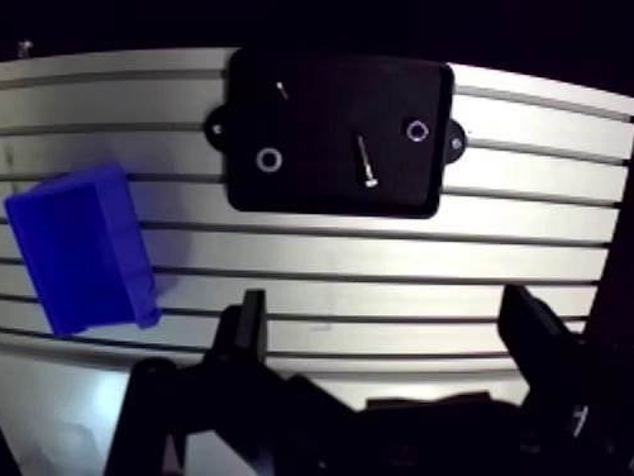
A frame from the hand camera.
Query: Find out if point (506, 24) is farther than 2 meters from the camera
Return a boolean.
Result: False
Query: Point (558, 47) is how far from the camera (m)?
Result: Depth: 1.223 meters.
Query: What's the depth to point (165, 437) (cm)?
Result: 9.3 centimeters or so.
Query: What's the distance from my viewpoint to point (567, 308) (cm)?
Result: Estimated at 52.6 centimeters.
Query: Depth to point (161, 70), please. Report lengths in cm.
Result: Estimated at 41.1 centimeters.
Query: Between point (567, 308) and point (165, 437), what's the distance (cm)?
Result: That's roughly 54.9 centimeters.
